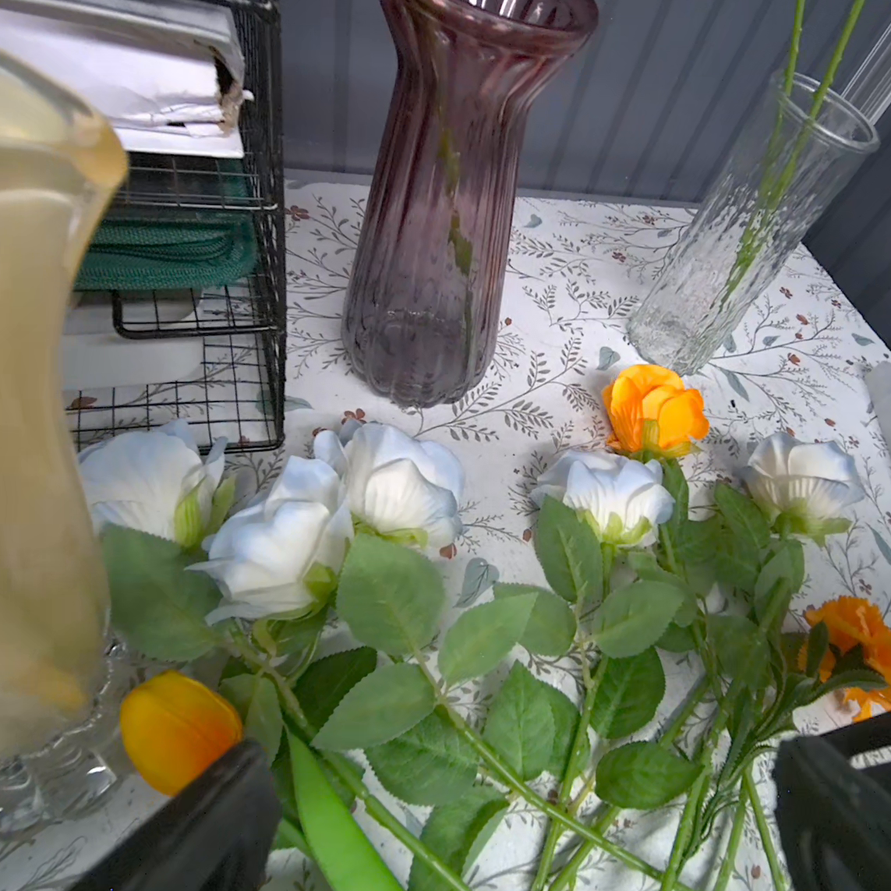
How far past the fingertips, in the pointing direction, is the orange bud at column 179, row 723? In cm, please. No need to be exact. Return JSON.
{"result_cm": 8}
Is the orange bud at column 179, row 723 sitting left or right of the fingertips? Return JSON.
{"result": "left"}
